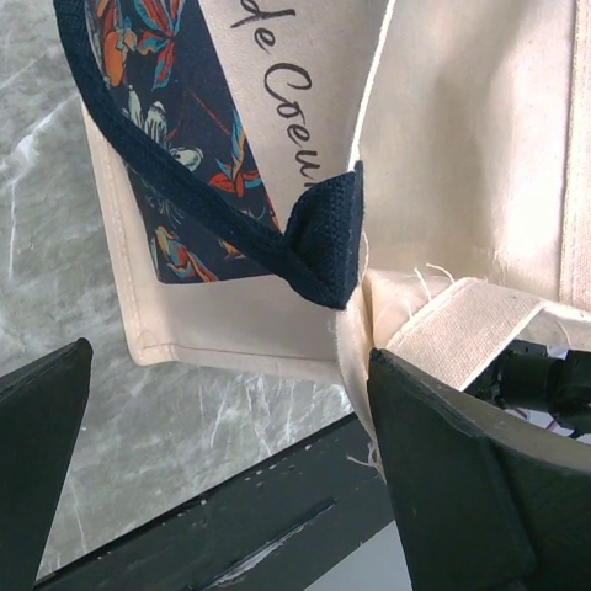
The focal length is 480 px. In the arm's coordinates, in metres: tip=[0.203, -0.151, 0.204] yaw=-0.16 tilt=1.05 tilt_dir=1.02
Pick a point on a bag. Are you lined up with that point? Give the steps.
Bag: at (342, 179)
Where the gripper would land if it went straight down: (71, 336)
Error right in the picture ≈ 0.011 m
Error up in the picture ≈ 0.047 m
Picture right, in the arm's axes = (cos(yaw), sin(yaw)) = (cos(-0.16), sin(-0.16)) = (0.987, -0.159)
Picture up, in the arm's axes = (-sin(yaw), cos(yaw)) = (0.159, 0.987)
Move = error right · picture right + error up · picture up = 0.011 · (0.987, -0.159) + 0.047 · (0.159, 0.987) = (0.018, 0.045) m
Goal = tip + move = (0.203, -0.151) + (0.018, 0.045) = (0.221, -0.106) m
Length of the move = √(0.018² + 0.045²) = 0.048 m
Lined up (within 0.02 m)? 0.048 ≥ 0.02, so no
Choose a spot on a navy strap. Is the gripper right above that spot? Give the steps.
Navy strap: at (315, 255)
Where the gripper would land if it went straight down: (71, 336)
Error right in the picture ≈ 0.011 m
Error up in the picture ≈ 0.029 m
Picture right, in the arm's axes = (cos(yaw), sin(yaw)) = (cos(-0.16), sin(-0.16)) = (0.987, -0.159)
Picture up, in the arm's axes = (-sin(yaw), cos(yaw)) = (0.159, 0.987)
Move = error right · picture right + error up · picture up = 0.011 · (0.987, -0.159) + 0.029 · (0.159, 0.987) = (0.015, 0.027) m
Goal = tip + move = (0.203, -0.151) + (0.015, 0.027) = (0.218, -0.124) m
Length of the move = √(0.015² + 0.027²) = 0.031 m
Lined up (within 0.02 m)? 0.031 ≥ 0.02, so no
